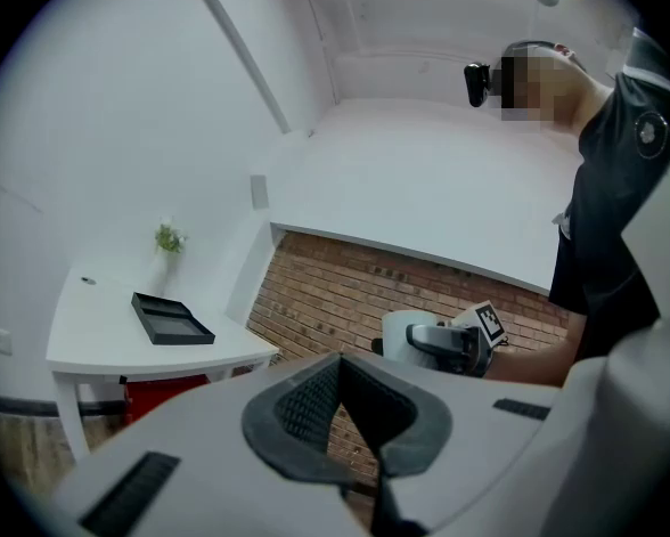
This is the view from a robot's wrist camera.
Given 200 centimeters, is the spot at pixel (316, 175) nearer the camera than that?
Yep
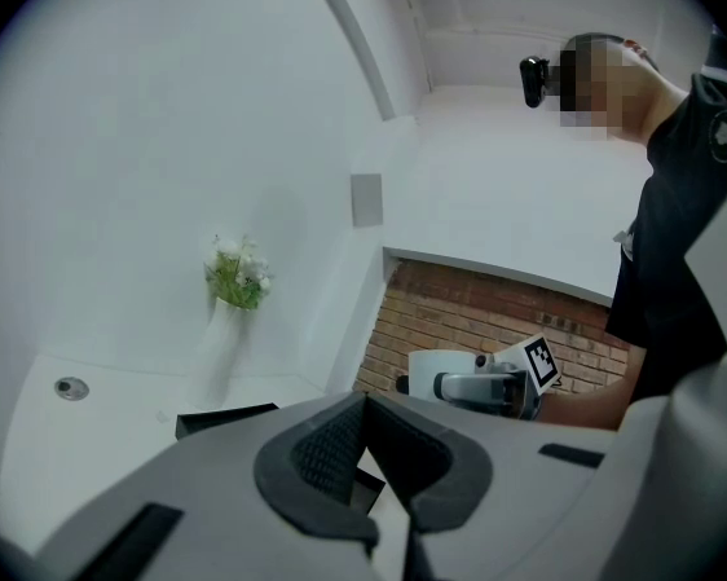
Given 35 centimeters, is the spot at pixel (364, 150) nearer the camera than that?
Nope
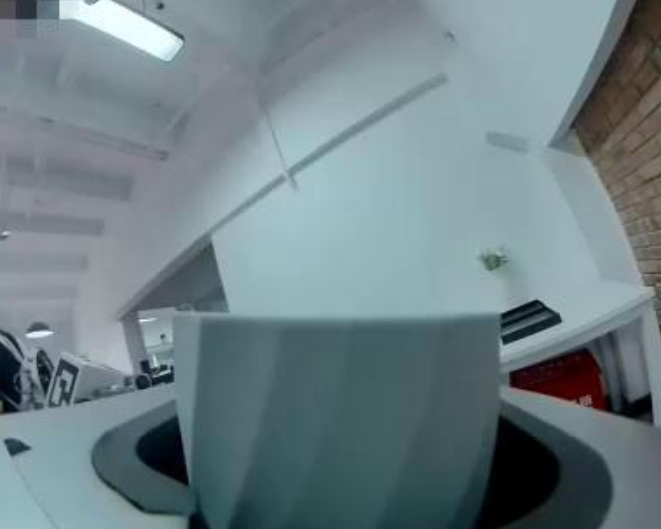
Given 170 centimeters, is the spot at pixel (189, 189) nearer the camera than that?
Nope
